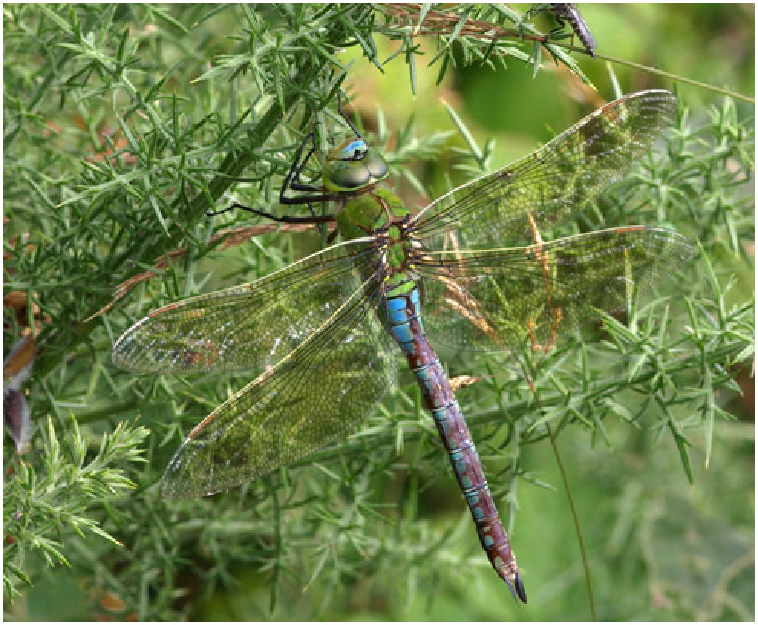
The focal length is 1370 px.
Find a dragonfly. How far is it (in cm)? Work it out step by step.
Pixel: (406, 302)
Edges: (163, 477), (673, 118)
Size in pixels = √((673 - 163)² + (477 - 118)²) = 624 px
Actual size ≈ 9.6 cm
Depth = focal length × actual size / size in pixels = 1370 × 9.6 / 624 = 21.1 cm
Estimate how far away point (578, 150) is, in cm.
21.6
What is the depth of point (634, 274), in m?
0.215
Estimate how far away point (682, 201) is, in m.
0.234
